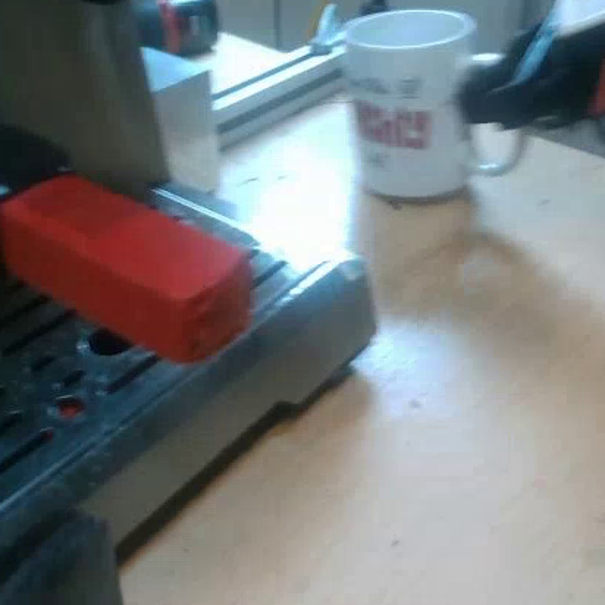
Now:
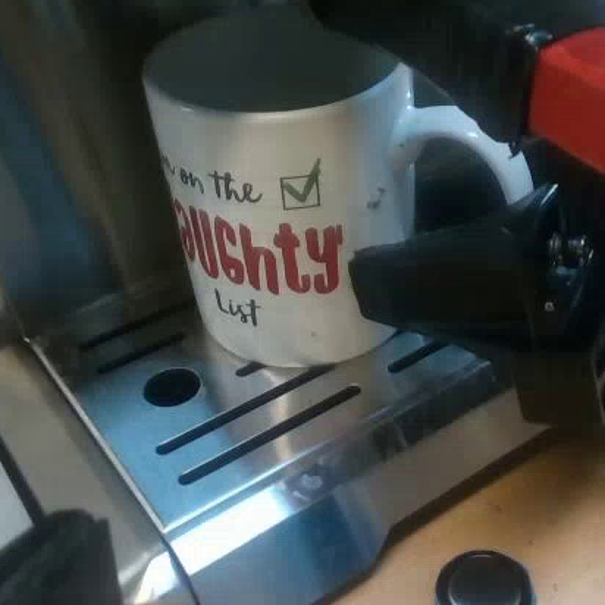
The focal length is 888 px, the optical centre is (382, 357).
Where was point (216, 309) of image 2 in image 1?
out of view
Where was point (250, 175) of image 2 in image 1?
out of view
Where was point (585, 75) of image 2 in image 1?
[43, 227]
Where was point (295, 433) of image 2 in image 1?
out of view
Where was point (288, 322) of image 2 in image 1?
out of view
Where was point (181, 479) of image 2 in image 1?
out of view
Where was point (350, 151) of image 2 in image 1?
out of view
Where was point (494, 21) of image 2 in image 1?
out of view
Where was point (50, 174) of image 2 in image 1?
out of view
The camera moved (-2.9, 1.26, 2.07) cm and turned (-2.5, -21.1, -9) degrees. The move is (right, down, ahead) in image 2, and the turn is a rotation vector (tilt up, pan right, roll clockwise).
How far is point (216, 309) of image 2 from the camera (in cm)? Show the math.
Match in image 1: out of view, so can't triangulate
Depth ≈ 29.9 cm
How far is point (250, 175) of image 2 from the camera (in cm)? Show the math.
Match in image 1: out of view, so can't triangulate
Depth ≈ 25.4 cm
